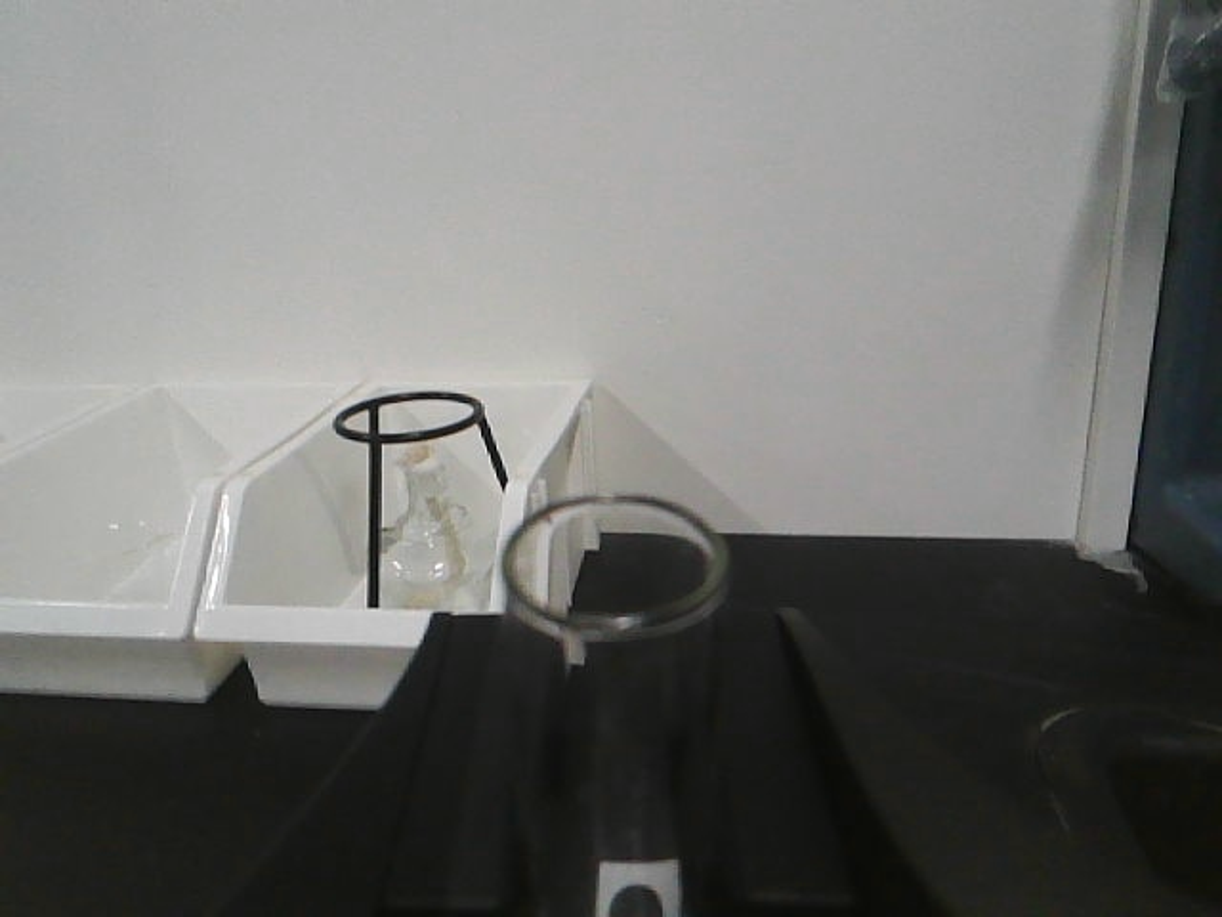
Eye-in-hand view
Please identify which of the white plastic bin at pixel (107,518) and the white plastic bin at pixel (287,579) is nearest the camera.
the white plastic bin at pixel (287,579)
